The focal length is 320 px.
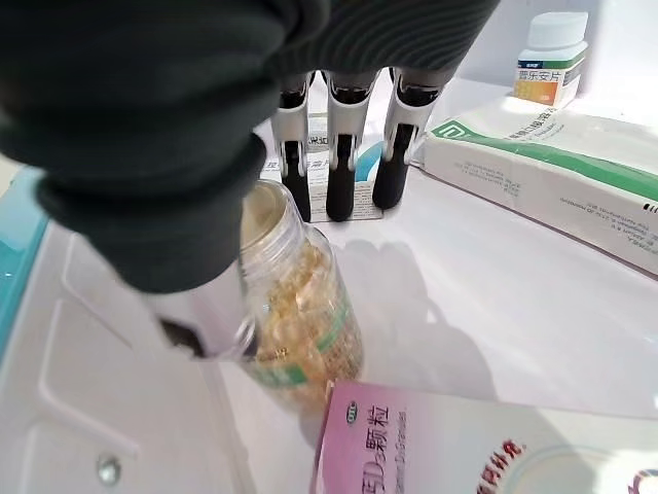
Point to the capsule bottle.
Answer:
(303, 310)

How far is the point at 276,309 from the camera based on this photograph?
0.09m

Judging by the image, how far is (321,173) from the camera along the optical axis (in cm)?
26.0

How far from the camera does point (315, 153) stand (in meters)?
0.28
